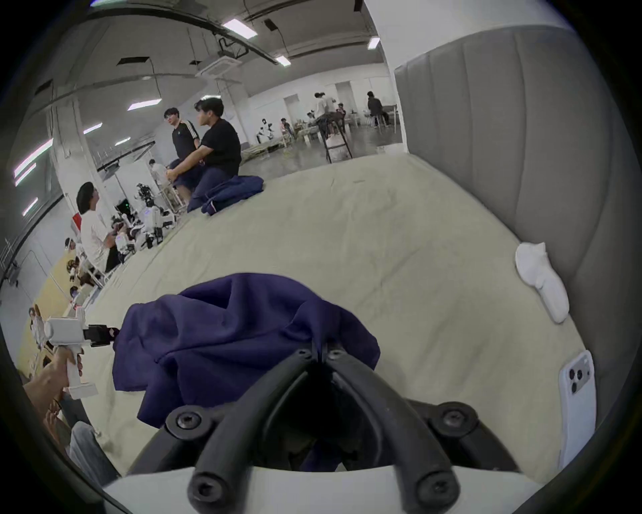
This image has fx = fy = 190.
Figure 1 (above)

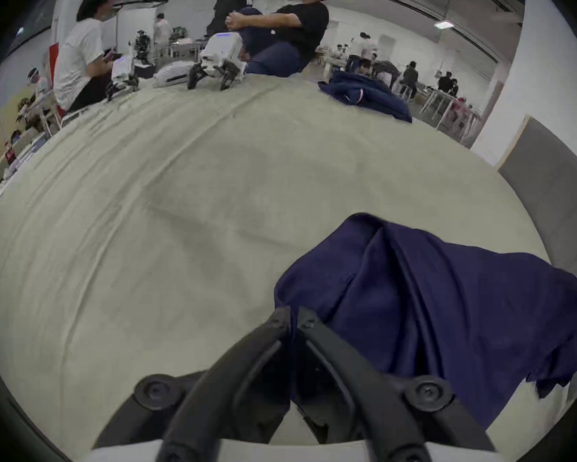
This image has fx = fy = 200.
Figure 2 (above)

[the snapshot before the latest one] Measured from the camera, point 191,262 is 44.8 cm away.
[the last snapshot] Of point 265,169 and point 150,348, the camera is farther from point 265,169.
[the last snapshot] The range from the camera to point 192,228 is 15.4 cm.
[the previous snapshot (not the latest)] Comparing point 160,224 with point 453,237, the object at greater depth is point 160,224.
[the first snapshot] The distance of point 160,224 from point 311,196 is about 84.0 cm.
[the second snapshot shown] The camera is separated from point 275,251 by 15.3 cm.
